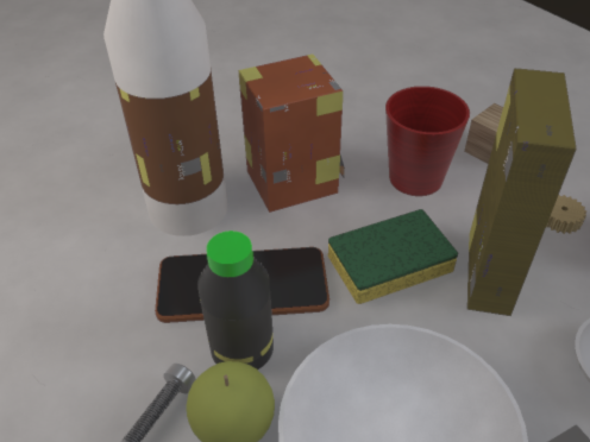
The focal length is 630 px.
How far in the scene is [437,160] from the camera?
0.577 meters

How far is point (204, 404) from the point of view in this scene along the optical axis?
402mm

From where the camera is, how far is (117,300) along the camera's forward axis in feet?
1.734

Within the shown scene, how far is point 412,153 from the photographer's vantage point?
0.572 metres

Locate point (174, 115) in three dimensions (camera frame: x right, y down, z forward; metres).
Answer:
(-0.094, -0.082, 0.489)

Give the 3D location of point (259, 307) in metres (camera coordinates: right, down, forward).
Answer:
(-0.024, 0.059, 0.430)

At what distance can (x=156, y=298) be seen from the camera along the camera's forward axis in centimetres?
52.0

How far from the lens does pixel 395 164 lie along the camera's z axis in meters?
0.599

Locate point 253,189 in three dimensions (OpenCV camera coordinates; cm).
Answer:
(-4.1, -3.1, 62.6)

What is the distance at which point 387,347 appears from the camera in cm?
46.6

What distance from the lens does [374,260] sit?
20.59 inches

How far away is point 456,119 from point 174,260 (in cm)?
29.4

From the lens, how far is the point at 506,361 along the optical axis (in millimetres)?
480

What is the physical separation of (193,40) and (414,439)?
0.326 metres

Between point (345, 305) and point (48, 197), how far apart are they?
318 mm

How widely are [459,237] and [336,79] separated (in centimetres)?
28.7
